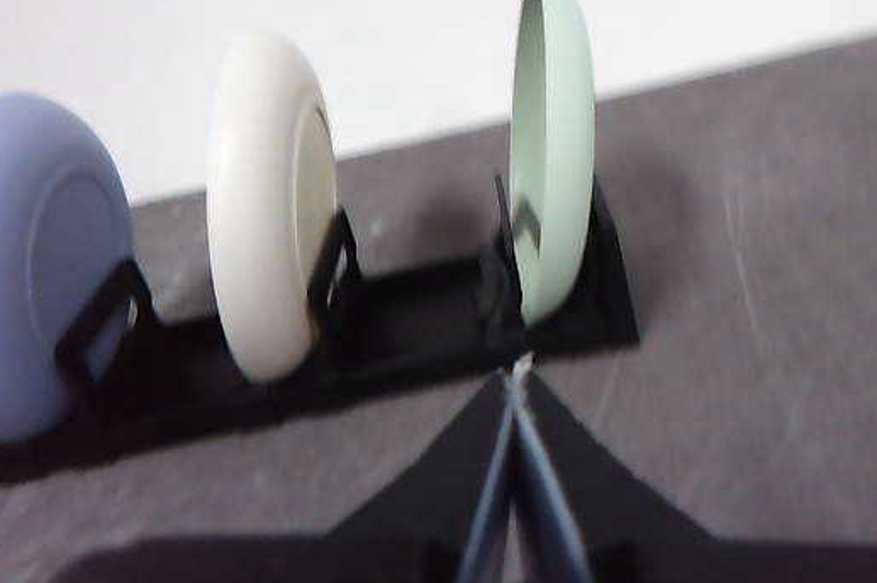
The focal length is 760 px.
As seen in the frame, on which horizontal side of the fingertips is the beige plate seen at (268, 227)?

Left.

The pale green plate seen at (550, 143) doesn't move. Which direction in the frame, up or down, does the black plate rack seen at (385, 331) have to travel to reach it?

Up.

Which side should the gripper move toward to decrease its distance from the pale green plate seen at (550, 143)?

Right.

